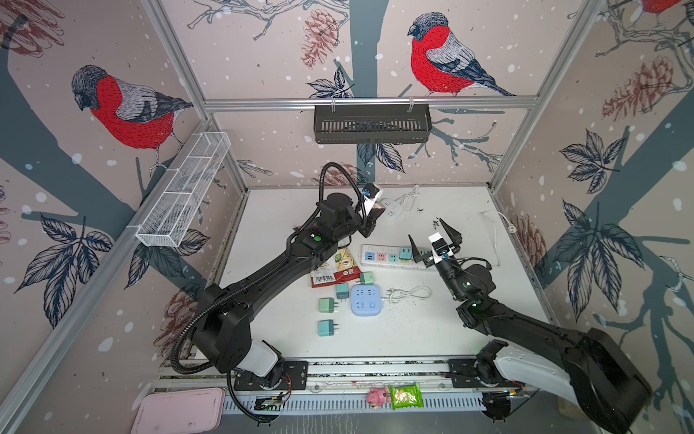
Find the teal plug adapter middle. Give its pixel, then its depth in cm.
(342, 289), 90.1 cm
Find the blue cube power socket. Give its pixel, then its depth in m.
(366, 300), 0.891 m
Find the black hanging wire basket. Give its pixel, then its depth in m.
(333, 123), 0.956 m
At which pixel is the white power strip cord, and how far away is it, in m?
(512, 228), 1.105 m
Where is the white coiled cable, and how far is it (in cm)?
(420, 291), 90.5 cm
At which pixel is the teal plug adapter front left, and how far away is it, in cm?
(327, 325), 81.9 cm
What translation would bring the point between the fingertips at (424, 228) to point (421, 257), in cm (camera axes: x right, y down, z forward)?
-2.4, 7.4, -6.0
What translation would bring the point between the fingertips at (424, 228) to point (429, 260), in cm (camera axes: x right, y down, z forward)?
-0.3, 8.3, -6.1
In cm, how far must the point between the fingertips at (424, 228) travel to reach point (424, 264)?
11.0
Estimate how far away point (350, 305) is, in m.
0.883
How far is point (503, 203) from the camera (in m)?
1.217
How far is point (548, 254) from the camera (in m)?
0.917
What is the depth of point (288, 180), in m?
1.248
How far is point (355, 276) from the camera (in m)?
0.933
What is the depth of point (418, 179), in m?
1.257
